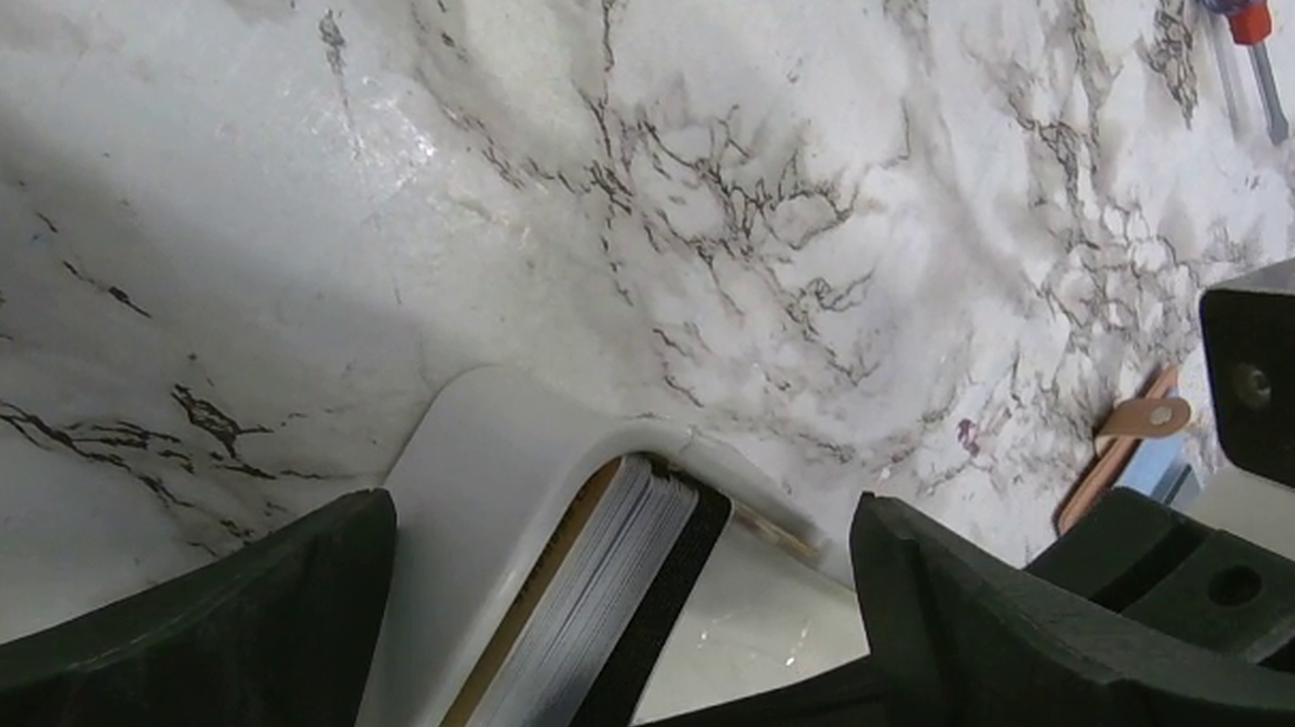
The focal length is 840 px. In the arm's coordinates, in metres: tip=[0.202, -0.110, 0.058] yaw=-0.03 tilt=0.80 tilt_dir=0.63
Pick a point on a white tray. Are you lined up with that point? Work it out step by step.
White tray: at (472, 504)
Where the gripper would land, going straight down: (622, 514)
Gap right in the image ~ -0.021 m
Gap up in the image ~ 0.002 m
Image right, in the arm's axes = (cos(yaw), sin(yaw)) = (cos(-0.03), sin(-0.03)) = (1.000, -0.030)
Image up, in the arm's axes = (-sin(yaw), cos(yaw)) = (0.030, 1.000)
Move = gap right * image right + gap up * image up = -0.021 * (1.000, -0.030) + 0.002 * (0.030, 1.000) = (-0.021, 0.003) m
New position = tip + move = (0.202, -0.110) + (-0.021, 0.003) = (0.181, -0.107) m
Length of the move = sqrt((-0.021)**2 + 0.003**2) = 0.021 m
Lined up (within 0.02 m)? 0.021 >= 0.02, so no
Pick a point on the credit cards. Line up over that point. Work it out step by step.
Credit cards: at (530, 721)
Where the gripper would land, going straight down: (622, 514)
Gap right in the image ~ -0.023 m
Gap up in the image ~ -0.031 m
Image right, in the arm's axes = (cos(yaw), sin(yaw)) = (cos(-0.03), sin(-0.03)) = (1.000, -0.030)
Image up, in the arm's axes = (-sin(yaw), cos(yaw)) = (0.030, 1.000)
Move = gap right * image right + gap up * image up = -0.023 * (1.000, -0.030) + (-0.031) * (0.030, 1.000) = (-0.024, -0.030) m
New position = tip + move = (0.202, -0.110) + (-0.024, -0.030) = (0.178, -0.140) m
Length of the move = sqrt((-0.024)**2 + (-0.030)**2) = 0.038 m
Lined up already (within 0.02 m)? 0.038 >= 0.02, so no
